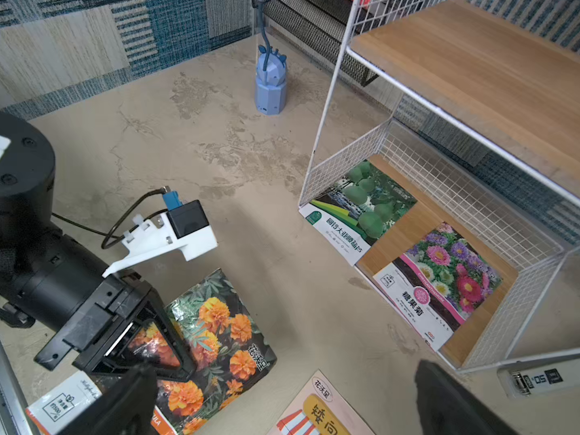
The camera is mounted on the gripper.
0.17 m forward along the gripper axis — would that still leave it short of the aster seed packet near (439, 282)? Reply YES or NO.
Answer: YES
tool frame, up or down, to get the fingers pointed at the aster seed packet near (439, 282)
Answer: down
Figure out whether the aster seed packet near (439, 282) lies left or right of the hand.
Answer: right
